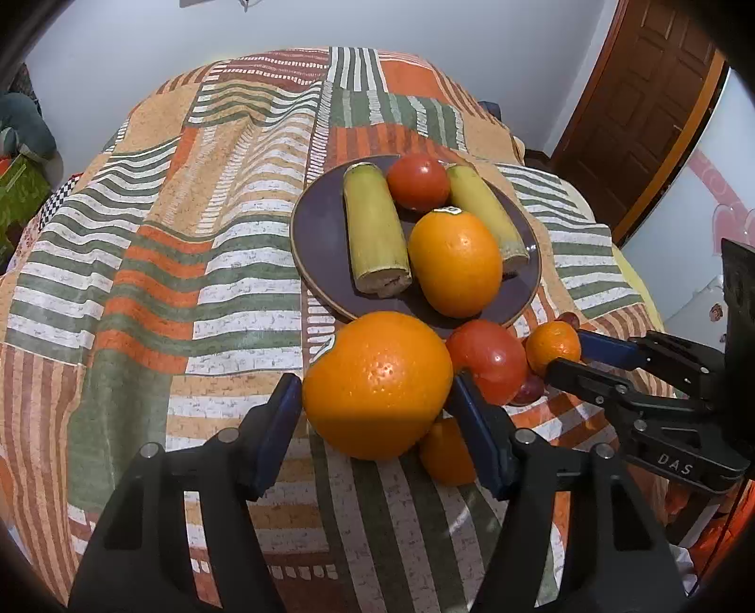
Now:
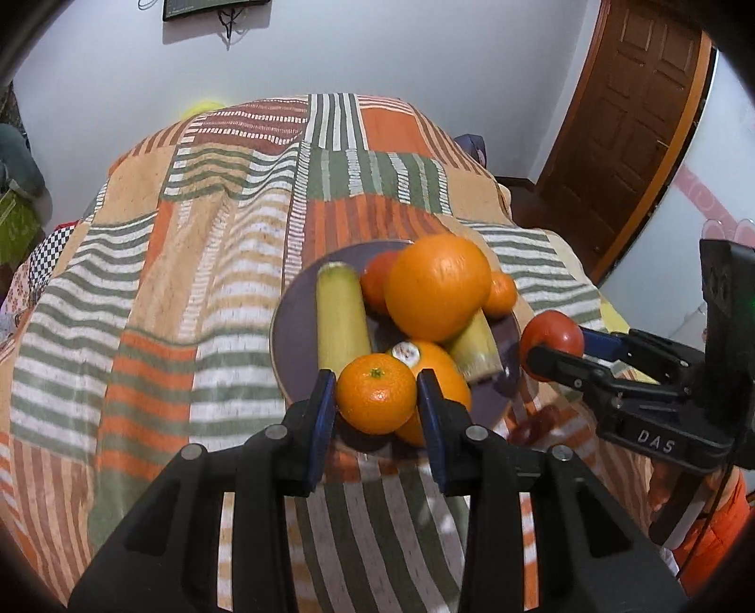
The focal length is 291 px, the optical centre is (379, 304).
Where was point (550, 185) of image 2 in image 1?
[565, 160]
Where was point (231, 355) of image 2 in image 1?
[250, 238]
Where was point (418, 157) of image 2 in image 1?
[436, 101]
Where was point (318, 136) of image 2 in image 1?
[340, 78]
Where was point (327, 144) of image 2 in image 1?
[348, 86]
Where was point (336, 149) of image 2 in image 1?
[357, 90]
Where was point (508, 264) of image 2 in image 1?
[523, 193]
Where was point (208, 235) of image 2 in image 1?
[231, 152]
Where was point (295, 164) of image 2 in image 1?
[318, 97]
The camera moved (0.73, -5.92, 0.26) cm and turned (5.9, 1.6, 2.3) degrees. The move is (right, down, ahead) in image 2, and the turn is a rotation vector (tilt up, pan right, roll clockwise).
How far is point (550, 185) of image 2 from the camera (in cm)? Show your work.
Same point in image 1: (565, 160)
Lens distortion: too large to triangulate
Estimated depth ≈ 173.7 cm
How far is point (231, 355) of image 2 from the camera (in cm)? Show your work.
Same point in image 1: (250, 238)
Lens distortion: too large to triangulate
Estimated depth ≈ 18.5 cm
